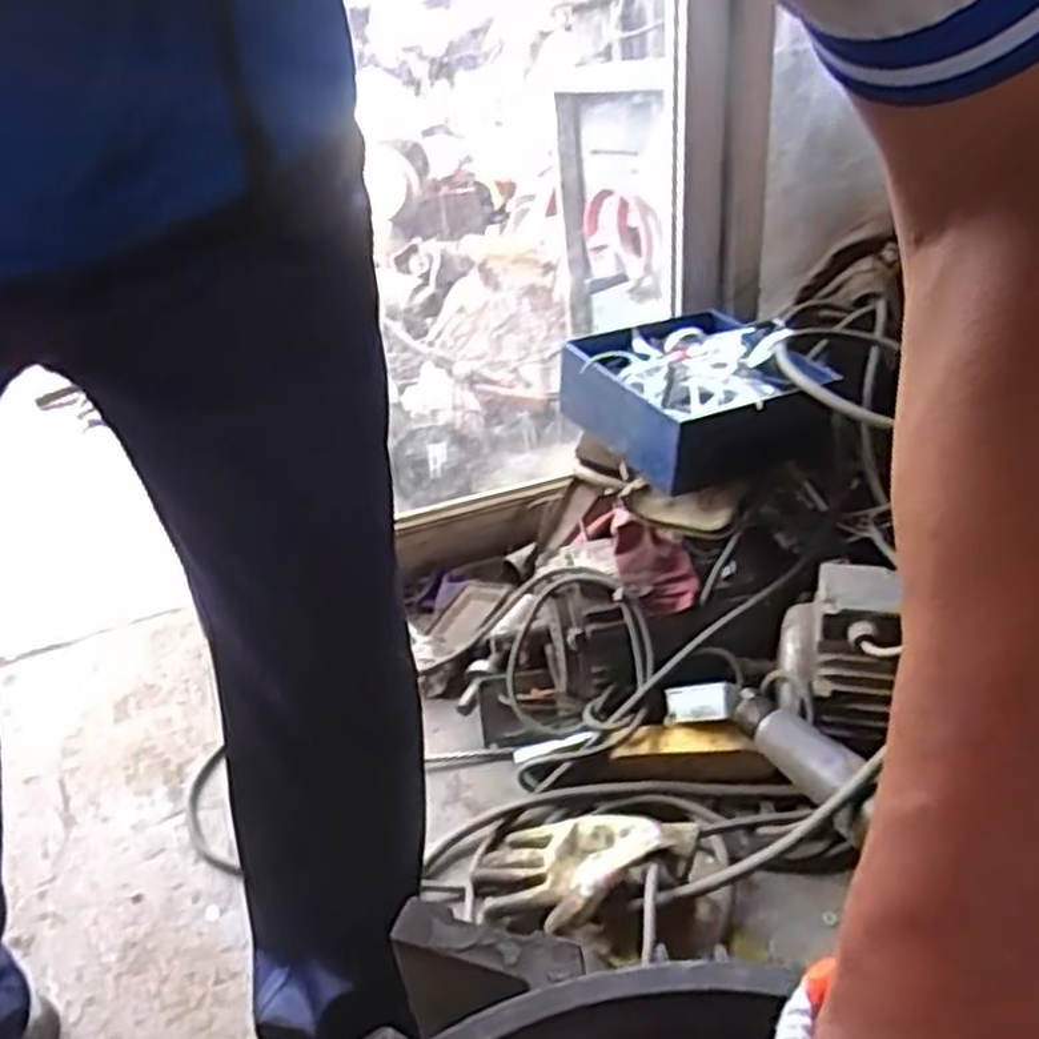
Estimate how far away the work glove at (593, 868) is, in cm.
88.5
